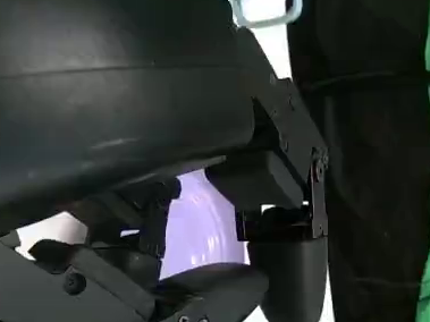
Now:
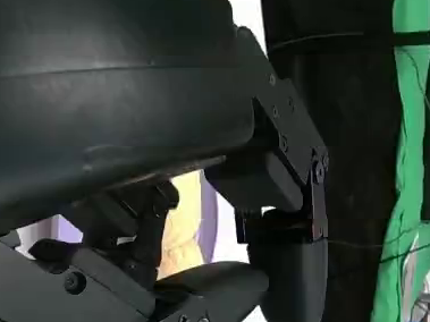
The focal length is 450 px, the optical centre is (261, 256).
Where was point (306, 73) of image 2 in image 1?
[339, 112]
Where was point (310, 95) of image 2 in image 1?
[343, 134]
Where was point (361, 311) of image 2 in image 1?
out of view
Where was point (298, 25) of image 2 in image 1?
[331, 66]
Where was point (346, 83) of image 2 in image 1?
[380, 121]
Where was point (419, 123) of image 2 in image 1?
out of view
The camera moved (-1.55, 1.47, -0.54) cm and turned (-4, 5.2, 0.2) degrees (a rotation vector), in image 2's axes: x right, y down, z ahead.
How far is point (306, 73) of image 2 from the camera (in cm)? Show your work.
Match in image 1: (339, 112)
Lens distortion: small
Corrected for the turn = (339, 112) rotated by (4, -5.2, -0.2) degrees = (298, 78)
Parallax in x = 298 - 306 = -8 px, too small to triangulate
Estimated depth ≈ 92.3 cm
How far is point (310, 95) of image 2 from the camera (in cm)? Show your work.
Match in image 1: (343, 134)
Lens distortion: small
Corrected for the turn = (343, 134) rotated by (4, -5.2, -0.2) degrees = (302, 101)
Parallax in x = 302 - 310 = -8 px, too small to triangulate
Estimated depth ≈ 93.5 cm
